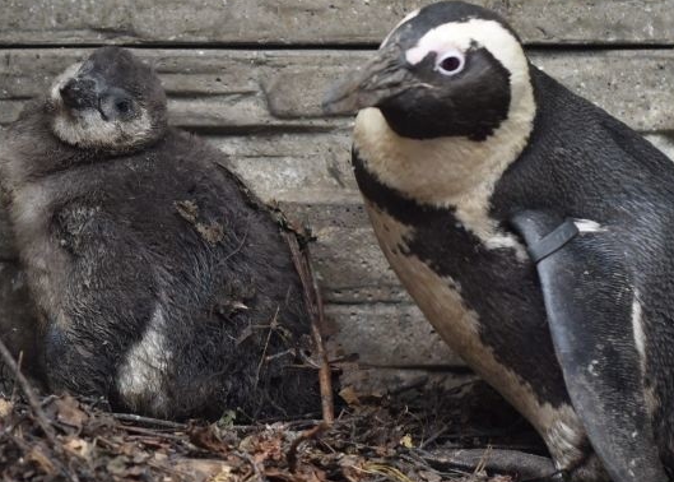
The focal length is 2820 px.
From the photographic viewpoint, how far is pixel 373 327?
8732mm

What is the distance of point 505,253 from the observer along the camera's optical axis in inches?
278

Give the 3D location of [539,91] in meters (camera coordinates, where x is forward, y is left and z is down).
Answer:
(7.32, -0.53, -0.39)

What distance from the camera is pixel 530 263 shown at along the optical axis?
7.02m

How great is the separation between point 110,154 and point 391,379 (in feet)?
3.78

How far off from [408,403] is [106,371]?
114 centimetres

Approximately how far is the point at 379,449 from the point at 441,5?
49.8 inches

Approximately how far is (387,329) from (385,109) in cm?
203

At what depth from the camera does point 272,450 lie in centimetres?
701

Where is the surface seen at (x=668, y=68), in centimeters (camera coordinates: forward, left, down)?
(846, -100, -52)

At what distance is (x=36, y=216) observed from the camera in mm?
8095

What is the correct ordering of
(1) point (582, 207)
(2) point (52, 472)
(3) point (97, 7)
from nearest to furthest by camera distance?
(2) point (52, 472) → (1) point (582, 207) → (3) point (97, 7)

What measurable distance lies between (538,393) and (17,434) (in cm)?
163

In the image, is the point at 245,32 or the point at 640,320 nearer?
the point at 640,320

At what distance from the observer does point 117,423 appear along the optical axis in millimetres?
7085

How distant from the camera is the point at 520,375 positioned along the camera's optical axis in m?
7.25

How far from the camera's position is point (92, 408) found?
7.35 m

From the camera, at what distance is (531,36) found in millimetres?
8480

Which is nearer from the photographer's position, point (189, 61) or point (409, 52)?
point (409, 52)

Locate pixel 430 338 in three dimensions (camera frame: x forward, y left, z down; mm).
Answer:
(8743, -289, 303)

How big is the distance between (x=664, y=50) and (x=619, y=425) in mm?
1988

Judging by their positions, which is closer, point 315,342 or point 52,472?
point 52,472

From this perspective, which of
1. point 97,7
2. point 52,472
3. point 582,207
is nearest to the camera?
point 52,472
